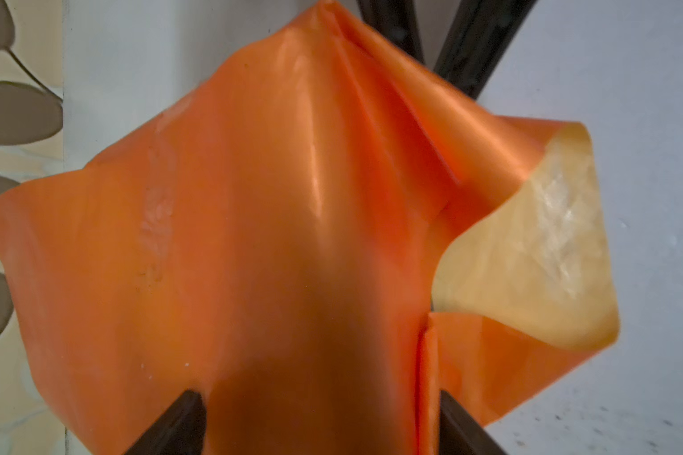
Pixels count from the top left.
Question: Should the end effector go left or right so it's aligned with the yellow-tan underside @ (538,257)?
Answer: right

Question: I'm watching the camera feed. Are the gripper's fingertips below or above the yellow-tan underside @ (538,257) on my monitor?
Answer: below

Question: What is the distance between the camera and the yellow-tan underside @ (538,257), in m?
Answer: 0.108

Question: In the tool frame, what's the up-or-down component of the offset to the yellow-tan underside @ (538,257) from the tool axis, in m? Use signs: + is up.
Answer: 0.033

